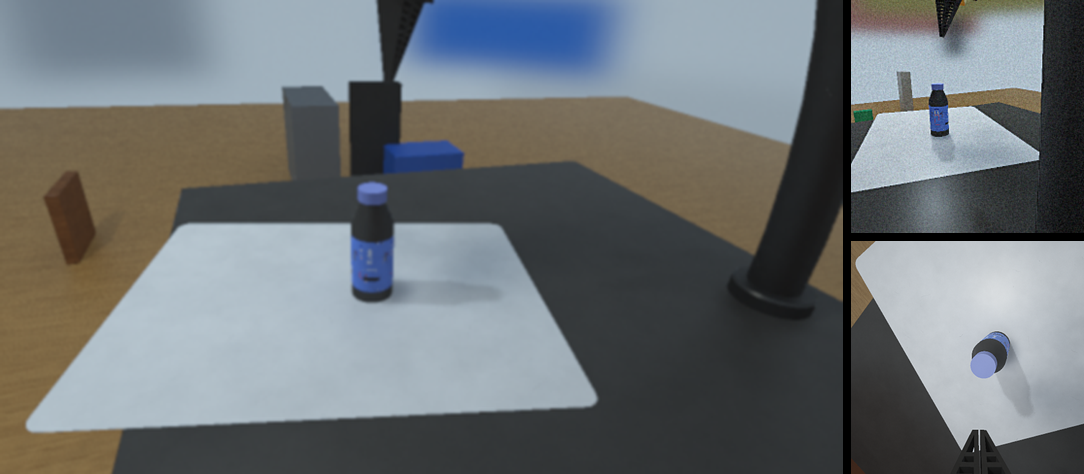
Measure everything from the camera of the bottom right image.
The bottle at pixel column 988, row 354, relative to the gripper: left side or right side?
Right
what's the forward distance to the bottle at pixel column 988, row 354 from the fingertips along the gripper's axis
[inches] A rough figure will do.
4in
